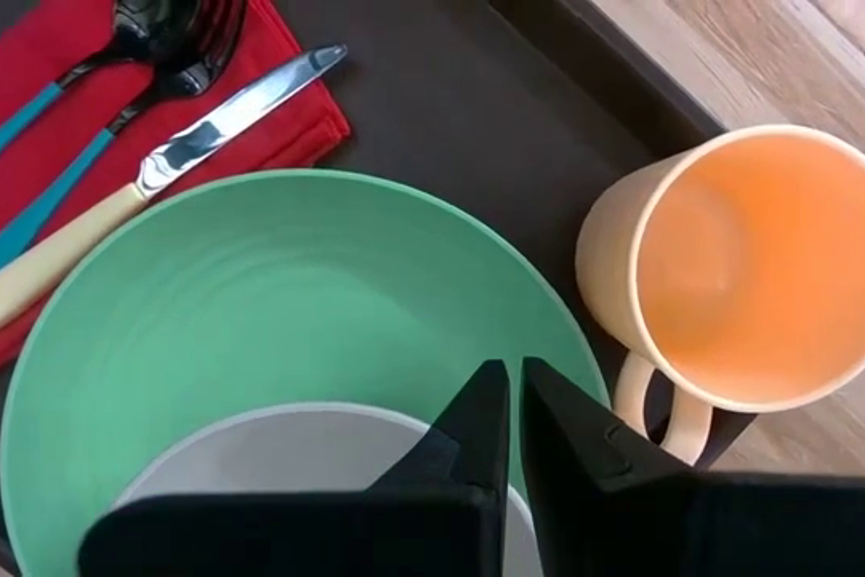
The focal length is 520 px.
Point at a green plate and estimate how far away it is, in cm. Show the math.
Location: (301, 286)
Edge pixels: (4, 422), (521, 257)
Size in pixels = sqrt((521 - 4)^2 + (422 - 257)^2) = 543 px
True size ≈ 22.8 cm
Depth = focal length * true size / size in pixels = 520 * 22.8 / 543 = 21.8 cm
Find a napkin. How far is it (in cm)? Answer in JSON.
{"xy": [63, 31], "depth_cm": 22.6}
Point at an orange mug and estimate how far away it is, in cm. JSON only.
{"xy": [744, 258], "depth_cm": 23.5}
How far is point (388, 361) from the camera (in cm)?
24.4
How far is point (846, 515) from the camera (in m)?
0.034
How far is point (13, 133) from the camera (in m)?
0.229
